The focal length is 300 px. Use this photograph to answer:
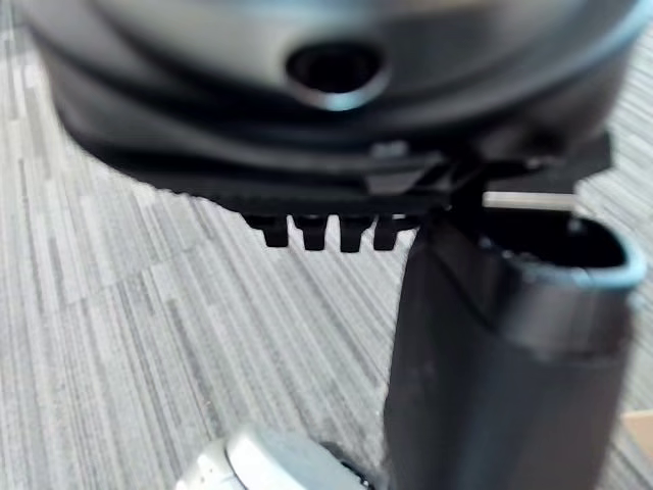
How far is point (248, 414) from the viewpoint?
476 mm

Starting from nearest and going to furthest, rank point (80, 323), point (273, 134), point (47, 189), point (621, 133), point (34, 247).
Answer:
point (273, 134), point (80, 323), point (34, 247), point (47, 189), point (621, 133)

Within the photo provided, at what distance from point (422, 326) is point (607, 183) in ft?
2.997

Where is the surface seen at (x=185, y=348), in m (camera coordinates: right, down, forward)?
(-0.271, 0.143, 0.524)

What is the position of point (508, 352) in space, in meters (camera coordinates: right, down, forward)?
(0.027, 0.014, 0.050)

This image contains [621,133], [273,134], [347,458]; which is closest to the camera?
[273,134]

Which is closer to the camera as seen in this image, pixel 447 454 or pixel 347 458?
pixel 447 454

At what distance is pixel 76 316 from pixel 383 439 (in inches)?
22.88

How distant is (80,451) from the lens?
1.470 ft

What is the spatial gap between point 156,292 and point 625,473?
0.827 m

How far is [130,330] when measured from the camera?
53.8 centimetres

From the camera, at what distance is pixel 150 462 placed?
44.4cm

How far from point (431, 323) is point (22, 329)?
30.09 inches

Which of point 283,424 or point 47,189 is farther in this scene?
point 47,189

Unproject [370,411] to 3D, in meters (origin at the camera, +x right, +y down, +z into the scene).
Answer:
(0.047, 0.231, 0.478)

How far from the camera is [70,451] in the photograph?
44.8 centimetres

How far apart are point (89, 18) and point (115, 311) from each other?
0.644 m

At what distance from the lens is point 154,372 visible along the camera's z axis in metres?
0.505

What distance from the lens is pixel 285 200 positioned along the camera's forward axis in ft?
0.190

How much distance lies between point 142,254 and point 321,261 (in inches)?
14.40

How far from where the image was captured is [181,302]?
56.3 centimetres

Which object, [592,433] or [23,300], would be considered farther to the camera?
[23,300]

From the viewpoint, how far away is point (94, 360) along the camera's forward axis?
20.16 inches
